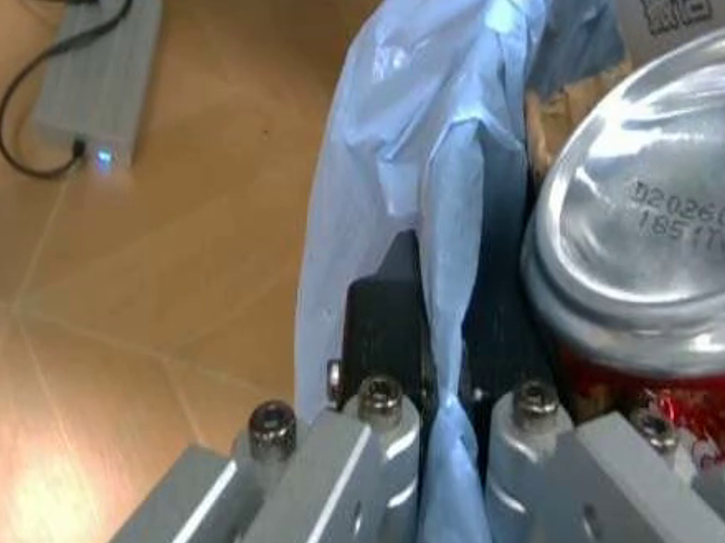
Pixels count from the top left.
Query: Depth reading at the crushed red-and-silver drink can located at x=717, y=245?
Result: 90 mm.
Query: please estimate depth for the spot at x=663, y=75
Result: 99 mm.
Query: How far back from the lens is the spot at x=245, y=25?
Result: 1035 mm.
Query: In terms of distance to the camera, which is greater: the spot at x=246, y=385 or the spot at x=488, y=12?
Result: The spot at x=246, y=385.
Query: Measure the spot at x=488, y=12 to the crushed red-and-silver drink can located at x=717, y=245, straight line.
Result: 54 mm.
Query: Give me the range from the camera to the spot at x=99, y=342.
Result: 763 mm.
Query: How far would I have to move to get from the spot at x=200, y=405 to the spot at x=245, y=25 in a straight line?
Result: 564 mm.
